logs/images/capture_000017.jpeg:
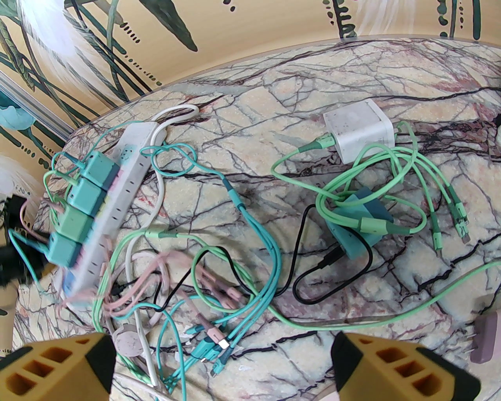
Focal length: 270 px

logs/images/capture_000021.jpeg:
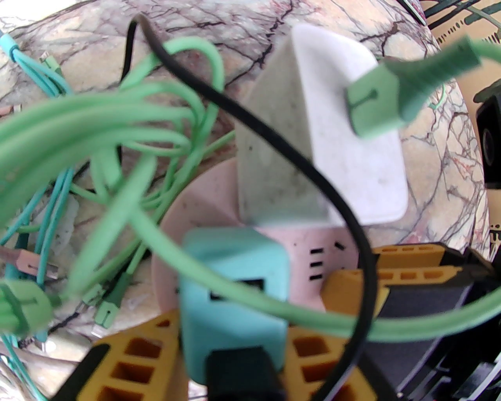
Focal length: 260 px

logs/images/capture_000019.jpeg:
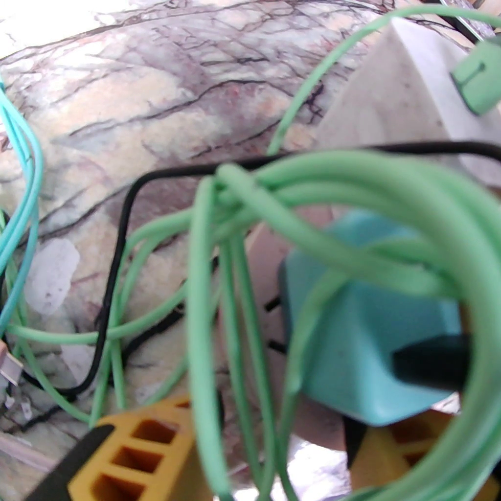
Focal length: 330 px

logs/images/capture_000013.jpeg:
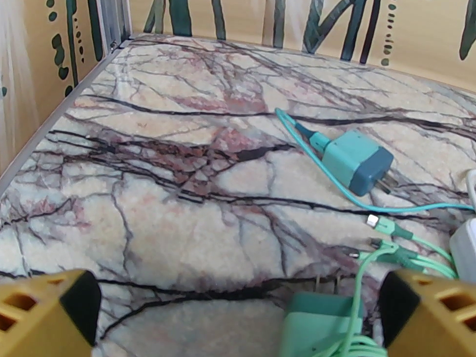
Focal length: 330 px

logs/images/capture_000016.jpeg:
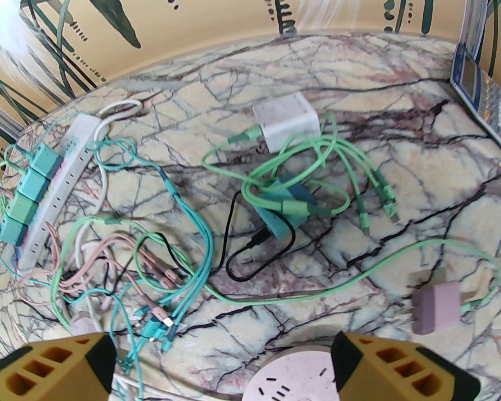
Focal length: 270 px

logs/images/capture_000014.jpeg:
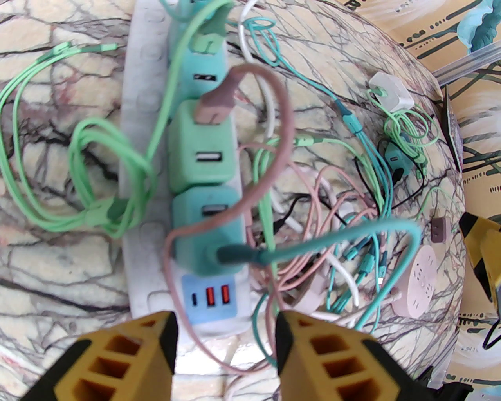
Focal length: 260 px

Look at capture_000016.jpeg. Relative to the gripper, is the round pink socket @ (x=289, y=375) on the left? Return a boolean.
false
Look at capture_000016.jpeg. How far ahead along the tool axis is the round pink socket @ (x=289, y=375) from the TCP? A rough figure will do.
0.03 m
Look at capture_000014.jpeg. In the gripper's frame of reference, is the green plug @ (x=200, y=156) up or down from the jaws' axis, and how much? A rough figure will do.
0.04 m up
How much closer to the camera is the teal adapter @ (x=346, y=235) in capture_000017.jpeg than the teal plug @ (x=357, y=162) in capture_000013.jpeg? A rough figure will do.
0.04 m
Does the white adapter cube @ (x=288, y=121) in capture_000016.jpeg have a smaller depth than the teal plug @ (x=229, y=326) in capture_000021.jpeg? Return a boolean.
false
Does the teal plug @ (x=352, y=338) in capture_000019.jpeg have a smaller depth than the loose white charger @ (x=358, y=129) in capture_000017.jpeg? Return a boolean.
true
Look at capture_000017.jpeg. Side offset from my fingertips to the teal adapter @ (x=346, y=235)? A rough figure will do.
0.09 m right
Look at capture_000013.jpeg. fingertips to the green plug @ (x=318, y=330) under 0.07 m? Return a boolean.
false
